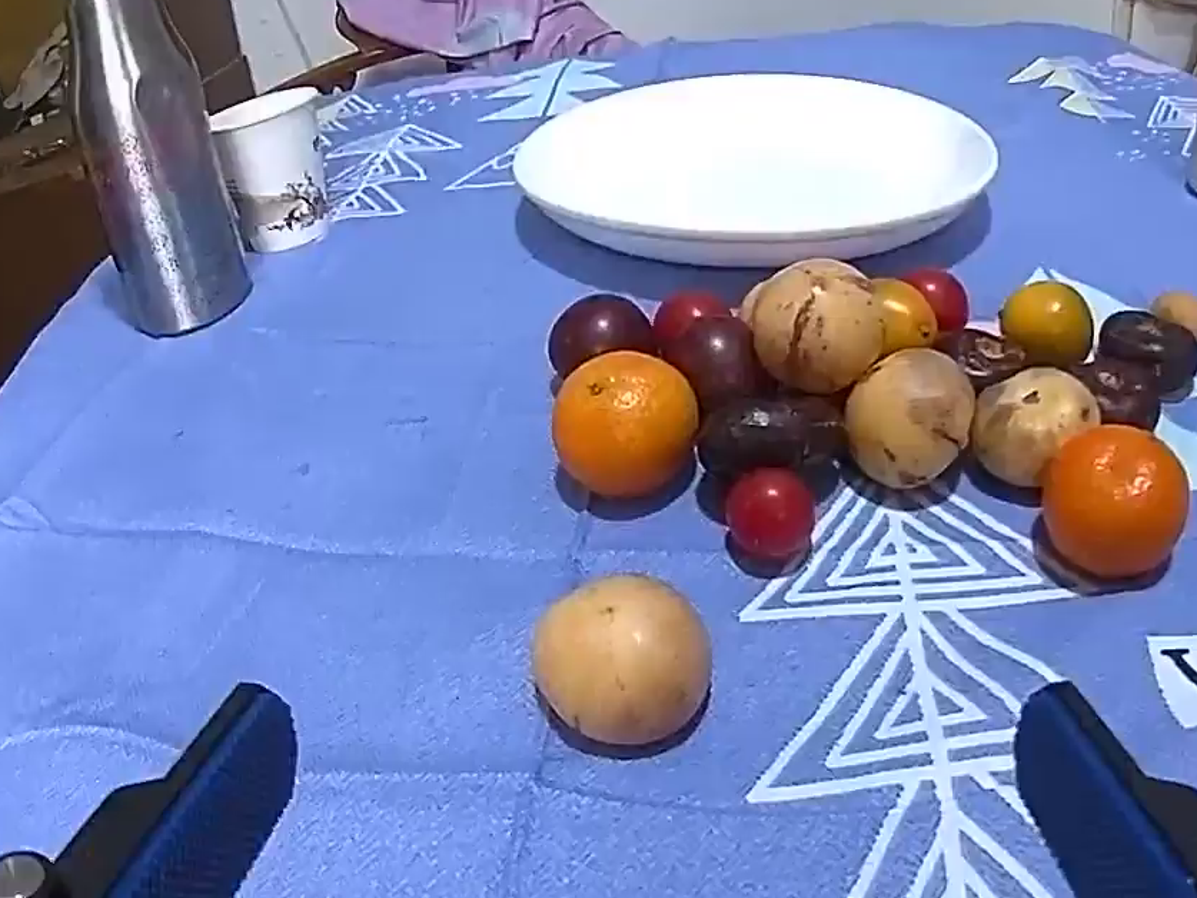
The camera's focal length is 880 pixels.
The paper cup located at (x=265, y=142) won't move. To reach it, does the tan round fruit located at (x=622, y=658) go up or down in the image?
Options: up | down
up
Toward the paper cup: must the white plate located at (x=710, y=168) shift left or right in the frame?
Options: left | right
left
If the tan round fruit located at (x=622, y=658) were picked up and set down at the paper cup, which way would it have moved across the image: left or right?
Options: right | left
left
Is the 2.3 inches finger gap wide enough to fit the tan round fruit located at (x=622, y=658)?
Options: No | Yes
Yes
